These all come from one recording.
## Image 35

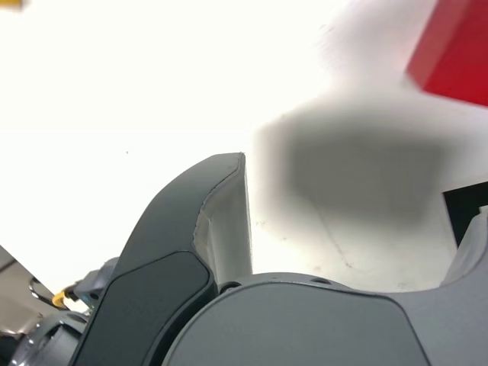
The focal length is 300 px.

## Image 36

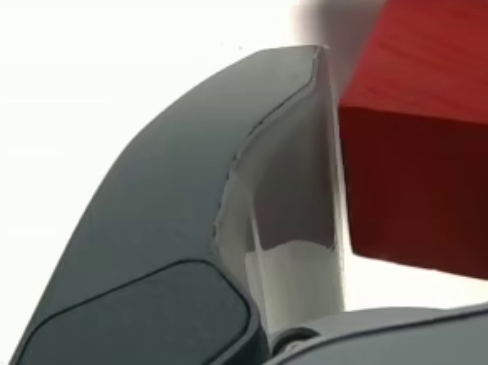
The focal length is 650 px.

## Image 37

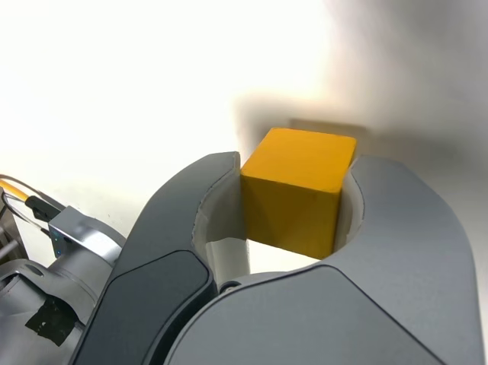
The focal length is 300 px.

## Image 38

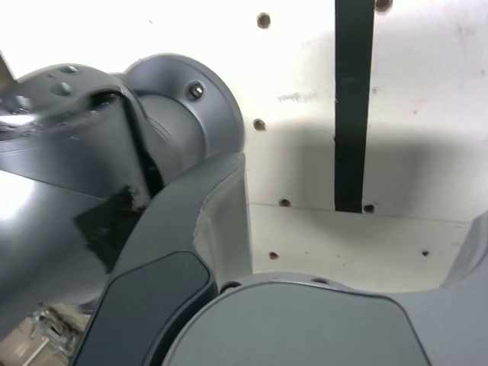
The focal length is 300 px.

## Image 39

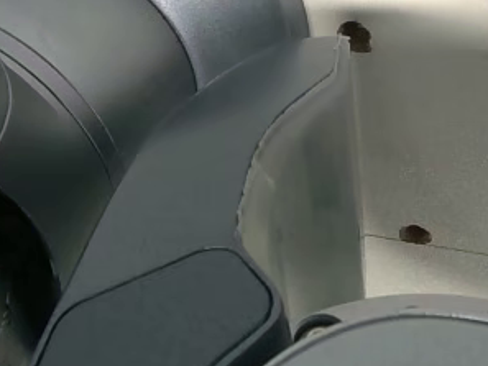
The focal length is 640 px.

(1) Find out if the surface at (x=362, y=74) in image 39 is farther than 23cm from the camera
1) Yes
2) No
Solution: 2
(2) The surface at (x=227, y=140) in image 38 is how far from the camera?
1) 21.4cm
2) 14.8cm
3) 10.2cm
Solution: 1
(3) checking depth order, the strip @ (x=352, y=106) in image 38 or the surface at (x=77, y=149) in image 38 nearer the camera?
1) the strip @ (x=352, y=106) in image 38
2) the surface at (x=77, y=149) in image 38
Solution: 2
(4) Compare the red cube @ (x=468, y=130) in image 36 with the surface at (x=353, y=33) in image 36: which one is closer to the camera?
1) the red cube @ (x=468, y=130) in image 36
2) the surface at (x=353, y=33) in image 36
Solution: 1
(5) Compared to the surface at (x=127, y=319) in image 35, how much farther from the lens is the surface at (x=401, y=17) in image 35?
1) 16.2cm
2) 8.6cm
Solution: 2
